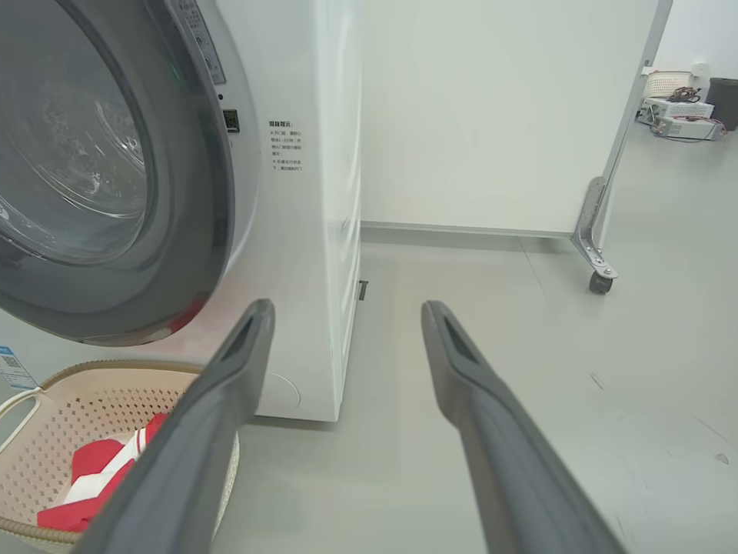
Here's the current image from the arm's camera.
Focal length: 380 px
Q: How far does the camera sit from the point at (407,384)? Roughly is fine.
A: 66 centimetres or so.
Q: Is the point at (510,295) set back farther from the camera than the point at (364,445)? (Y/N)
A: Y
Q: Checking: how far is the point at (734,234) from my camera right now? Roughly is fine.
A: I'd estimate 120 centimetres.
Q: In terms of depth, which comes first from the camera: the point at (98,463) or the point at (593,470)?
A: The point at (98,463), by the look of it.
